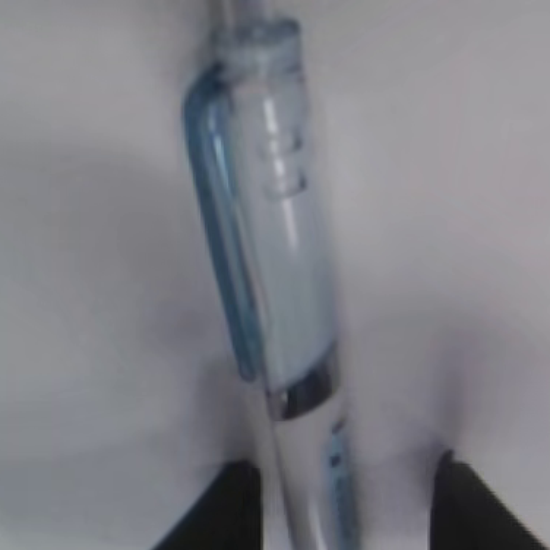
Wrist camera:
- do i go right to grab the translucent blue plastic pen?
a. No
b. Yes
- a
